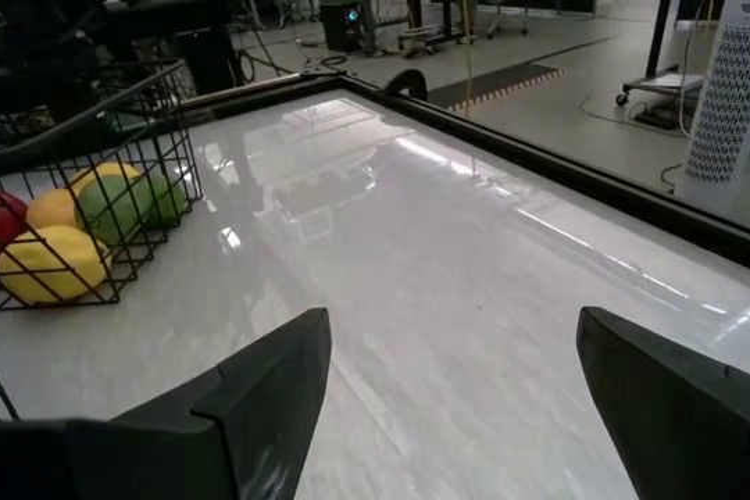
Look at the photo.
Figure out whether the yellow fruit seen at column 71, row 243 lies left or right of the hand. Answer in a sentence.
From the hand's current position, the yellow fruit seen at column 71, row 243 is to the left.
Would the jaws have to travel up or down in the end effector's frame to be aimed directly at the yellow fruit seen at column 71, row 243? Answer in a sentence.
For pointing at the yellow fruit seen at column 71, row 243, the required vertical shift in the gripper frame is down.
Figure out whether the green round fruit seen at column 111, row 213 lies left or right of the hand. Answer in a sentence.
From the hand's current position, the green round fruit seen at column 111, row 213 is to the left.
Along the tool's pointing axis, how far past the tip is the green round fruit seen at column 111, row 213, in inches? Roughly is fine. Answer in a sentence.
Looking down the gripper's axis, the fingertips are behind the green round fruit seen at column 111, row 213 by 9 in.
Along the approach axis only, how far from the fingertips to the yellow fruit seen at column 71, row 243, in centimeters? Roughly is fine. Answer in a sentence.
Counting only the direction the gripper points, the yellow fruit seen at column 71, row 243 is ahead of the jaw tips by 20 cm.
